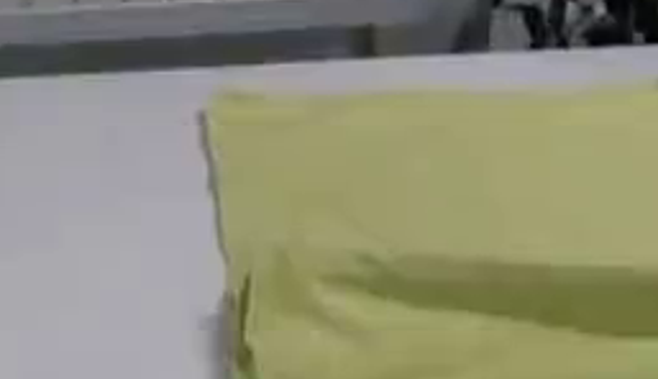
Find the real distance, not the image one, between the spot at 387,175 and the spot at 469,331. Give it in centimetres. 12.5 centimeters
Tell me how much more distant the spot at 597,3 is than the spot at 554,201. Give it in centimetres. 77.6 centimeters
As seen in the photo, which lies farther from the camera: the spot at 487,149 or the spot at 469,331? the spot at 487,149
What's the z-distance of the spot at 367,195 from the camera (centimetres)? 37.3 centimeters
